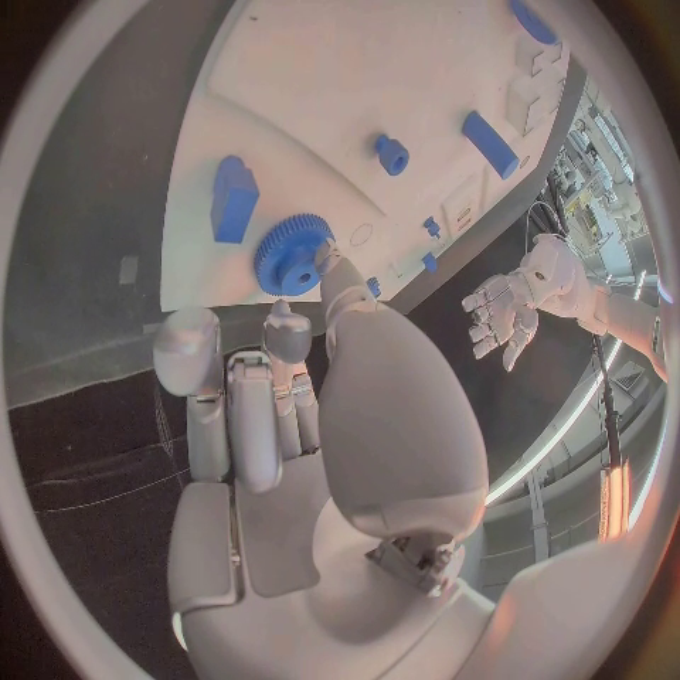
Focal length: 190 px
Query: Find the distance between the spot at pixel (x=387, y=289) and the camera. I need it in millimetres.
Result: 330 millimetres or so.
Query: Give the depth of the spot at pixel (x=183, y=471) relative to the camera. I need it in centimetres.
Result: The depth is 43 centimetres.
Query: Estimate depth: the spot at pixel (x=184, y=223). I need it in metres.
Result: About 0.07 metres.
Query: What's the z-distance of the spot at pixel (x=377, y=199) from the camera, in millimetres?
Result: Its depth is about 111 millimetres.
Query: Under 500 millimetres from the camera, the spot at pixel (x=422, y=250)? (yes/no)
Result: yes
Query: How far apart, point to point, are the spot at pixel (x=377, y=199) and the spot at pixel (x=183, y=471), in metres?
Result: ~0.72 metres
